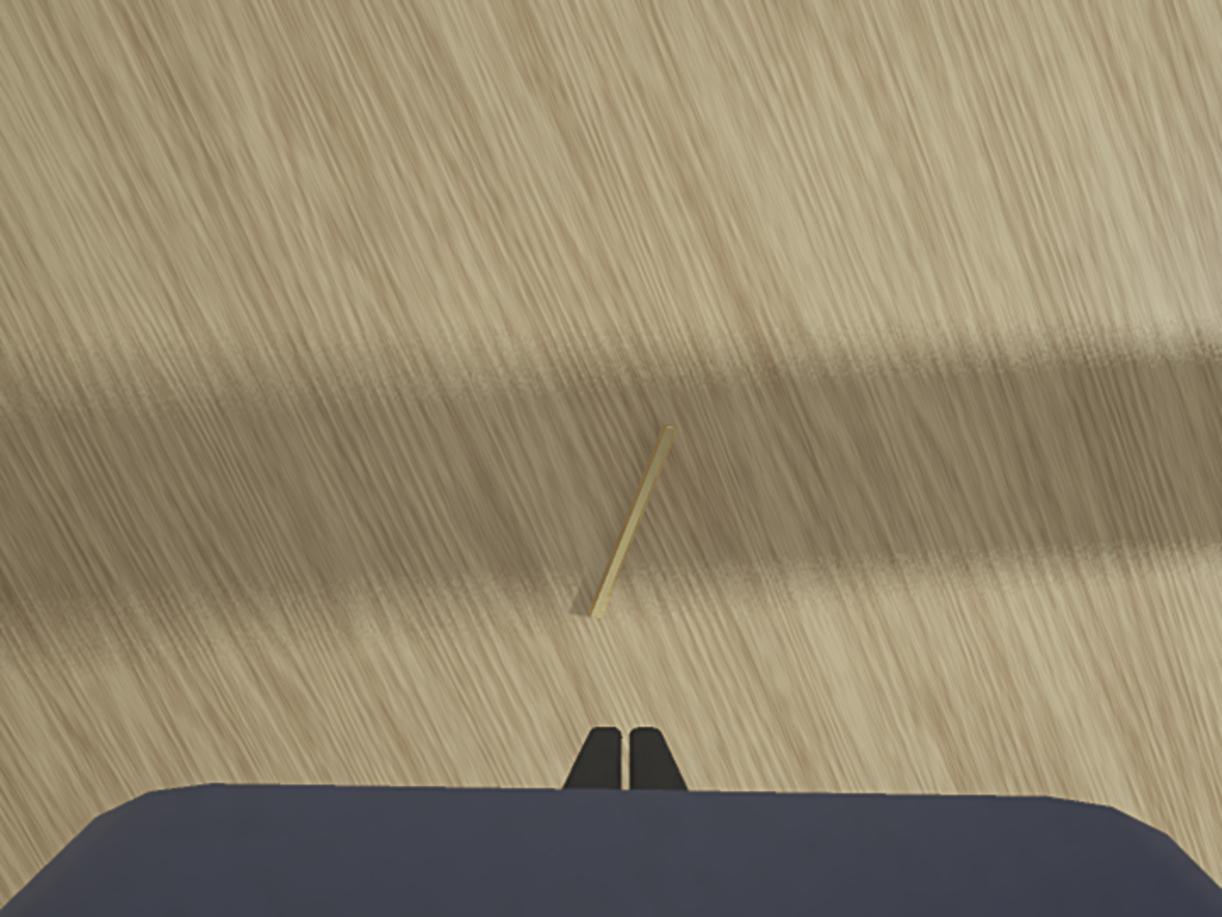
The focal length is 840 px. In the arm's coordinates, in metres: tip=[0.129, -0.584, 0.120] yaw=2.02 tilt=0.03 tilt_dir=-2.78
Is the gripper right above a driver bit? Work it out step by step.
Driver bit: pixel (632, 520)
Where the gripper would land: (626, 512)
Offset right in the picture ≈ 0.003 m
Offset up in the picture ≈ -0.001 m
Picture right, in the arm's axes = (cos(yaw), sin(yaw)) = (cos(2.02), sin(2.02)) = (-0.434, 0.901)
Picture up, in the arm's axes = (-sin(yaw), cos(yaw)) = (-0.901, -0.434)
Move = offset right × picture right + offset up × picture up = 0.003 × (-0.434, 0.901) + (-0.001) × (-0.901, -0.434) = (0.000, 0.003) m
New position = tip + move = (0.129, -0.584) + (0.000, 0.003) = (0.129, -0.581) m
Distance to move = √(0.000² + 0.003²) = 0.003 m
Lined up (within 0.02 m)? 0.003 < 0.02, so yes
